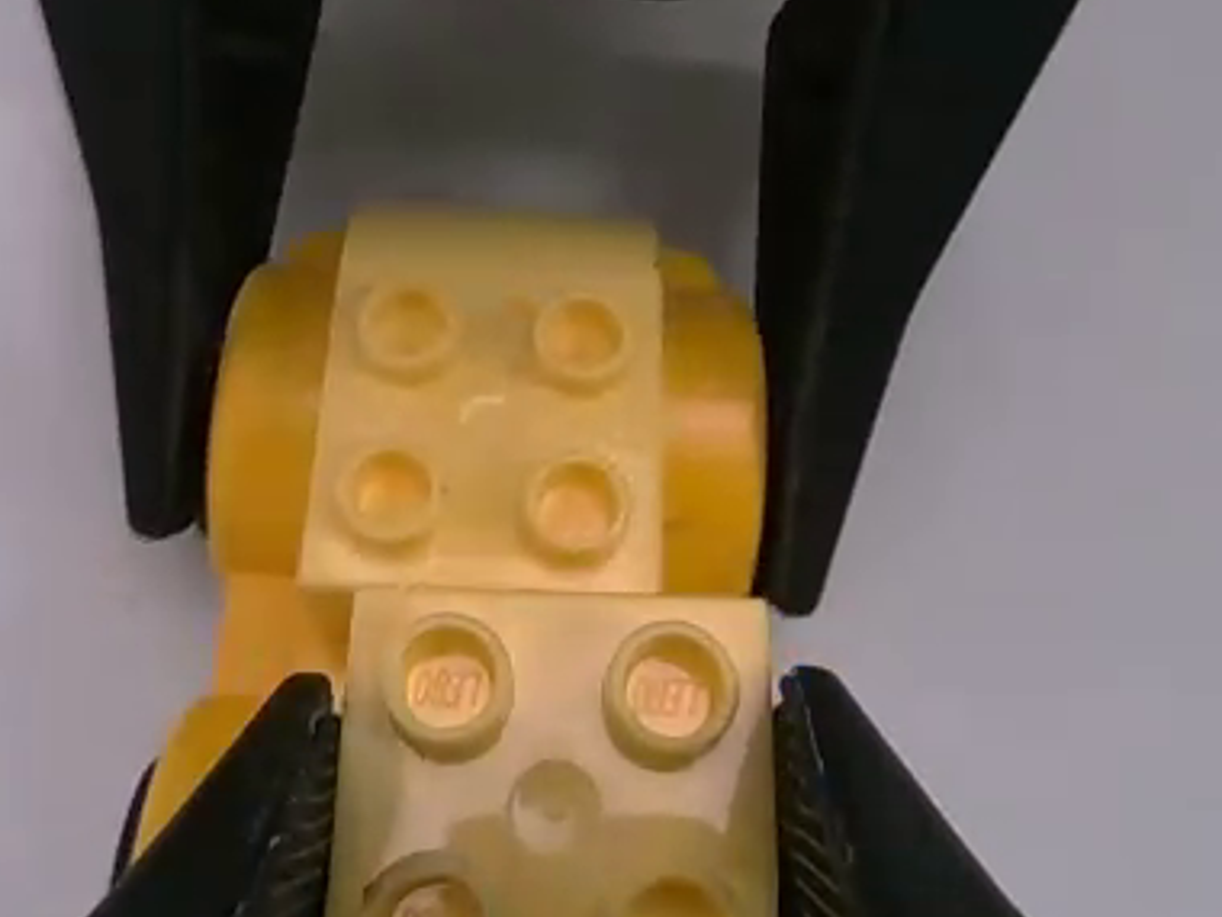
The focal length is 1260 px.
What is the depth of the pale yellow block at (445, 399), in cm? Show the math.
Physical span ≈ 3.1 cm
Opposite edges: (321, 398), (659, 402)
Apparent span = sqrt((659 - 321)^2 + (402 - 398)^2) = 338 px
Depth = focal length * physical span / apparent span = 1260 * 3.1 / 338 = 11.6 cm
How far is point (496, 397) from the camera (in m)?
0.12
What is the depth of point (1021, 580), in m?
0.15
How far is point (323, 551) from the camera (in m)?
0.11
